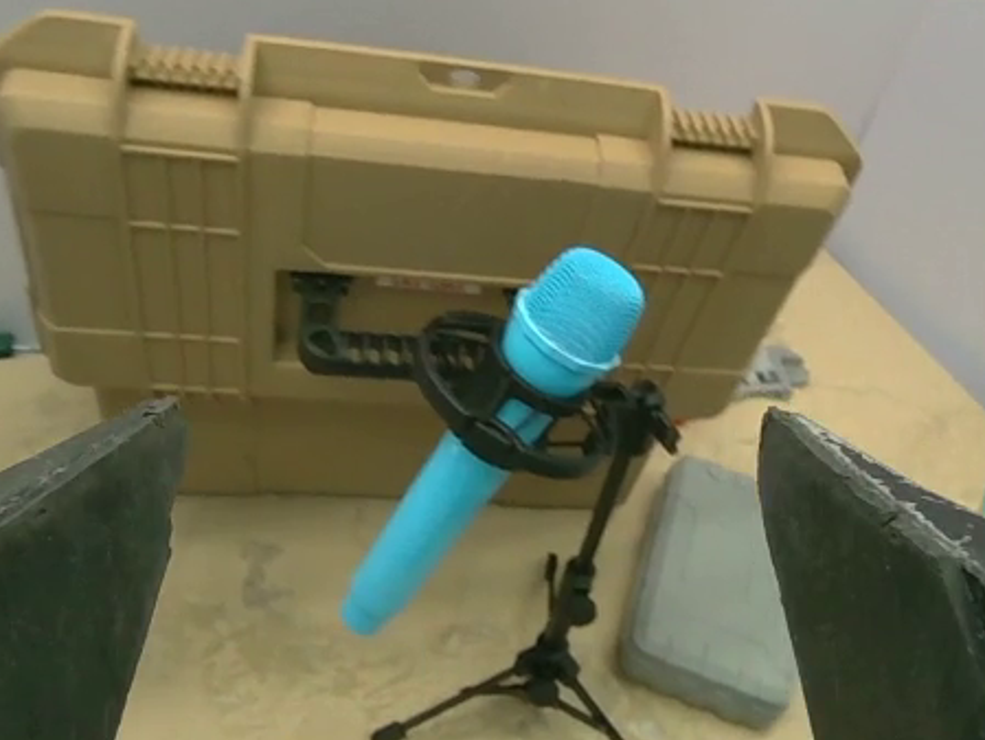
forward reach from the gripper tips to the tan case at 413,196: 25.5 centimetres
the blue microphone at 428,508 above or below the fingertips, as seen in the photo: below
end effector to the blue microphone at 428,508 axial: 12.6 centimetres
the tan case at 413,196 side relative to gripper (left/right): left
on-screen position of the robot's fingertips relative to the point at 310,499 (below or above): above
